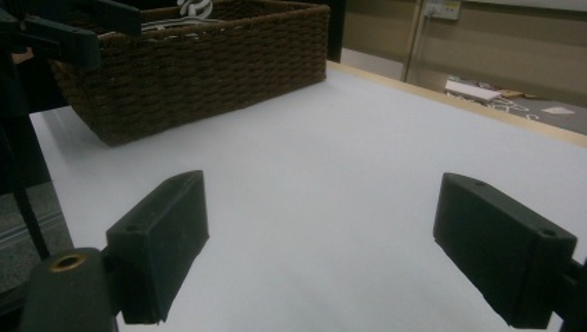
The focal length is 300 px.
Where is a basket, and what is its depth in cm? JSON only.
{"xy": [182, 74], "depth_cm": 37.7}
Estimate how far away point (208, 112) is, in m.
0.421
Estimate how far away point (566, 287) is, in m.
0.065
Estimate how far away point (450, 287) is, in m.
0.210
